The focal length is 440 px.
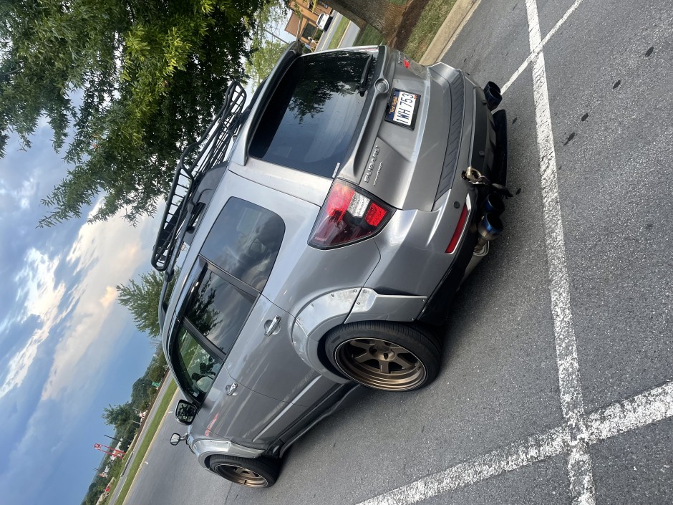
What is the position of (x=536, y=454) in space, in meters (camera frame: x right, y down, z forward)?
(1.06, 1.07, 2.35)

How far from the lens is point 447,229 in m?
2.72

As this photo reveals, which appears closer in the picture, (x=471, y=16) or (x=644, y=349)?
(x=644, y=349)

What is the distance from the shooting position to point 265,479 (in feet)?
16.2

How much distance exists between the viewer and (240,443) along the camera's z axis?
170 inches

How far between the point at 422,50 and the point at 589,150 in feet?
17.5

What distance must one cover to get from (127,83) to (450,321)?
557cm

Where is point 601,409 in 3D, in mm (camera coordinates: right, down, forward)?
(1272, 754, 2135)

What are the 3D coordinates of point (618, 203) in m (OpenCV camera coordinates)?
(1.66, -0.29, 2.61)

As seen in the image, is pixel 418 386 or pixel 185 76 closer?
pixel 418 386

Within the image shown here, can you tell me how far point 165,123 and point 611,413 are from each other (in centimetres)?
660

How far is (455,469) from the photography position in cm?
281

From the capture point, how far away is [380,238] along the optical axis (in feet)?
8.89

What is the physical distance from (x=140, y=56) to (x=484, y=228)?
4524mm

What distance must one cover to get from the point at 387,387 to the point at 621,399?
1.65m

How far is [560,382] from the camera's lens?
7.90ft

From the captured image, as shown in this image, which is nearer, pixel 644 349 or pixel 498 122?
pixel 644 349

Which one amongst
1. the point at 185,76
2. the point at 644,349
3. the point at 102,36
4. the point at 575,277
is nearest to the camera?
the point at 644,349

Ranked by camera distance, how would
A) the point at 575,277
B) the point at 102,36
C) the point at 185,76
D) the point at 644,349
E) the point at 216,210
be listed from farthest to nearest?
the point at 185,76 > the point at 102,36 > the point at 216,210 > the point at 575,277 > the point at 644,349

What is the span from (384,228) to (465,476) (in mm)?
1594

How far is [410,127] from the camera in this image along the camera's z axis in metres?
2.91

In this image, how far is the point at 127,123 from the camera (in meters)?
5.92

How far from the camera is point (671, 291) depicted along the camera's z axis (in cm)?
215
